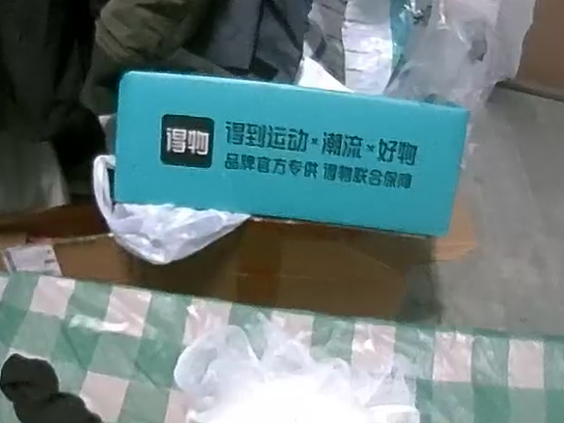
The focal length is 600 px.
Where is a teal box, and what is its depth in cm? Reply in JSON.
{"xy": [247, 147], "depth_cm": 56.8}
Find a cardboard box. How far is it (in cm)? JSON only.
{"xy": [285, 265], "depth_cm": 66.4}
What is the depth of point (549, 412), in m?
0.375
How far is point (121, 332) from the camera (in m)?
0.424
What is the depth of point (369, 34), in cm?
54.6
